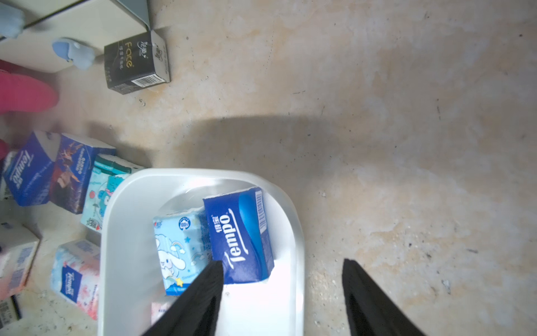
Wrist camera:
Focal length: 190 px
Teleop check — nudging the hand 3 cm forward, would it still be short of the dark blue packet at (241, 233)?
yes
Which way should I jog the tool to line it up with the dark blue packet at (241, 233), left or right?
left
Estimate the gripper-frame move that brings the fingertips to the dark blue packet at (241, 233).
left: 2.9 cm; down: 2.9 cm; forward: 5.4 cm
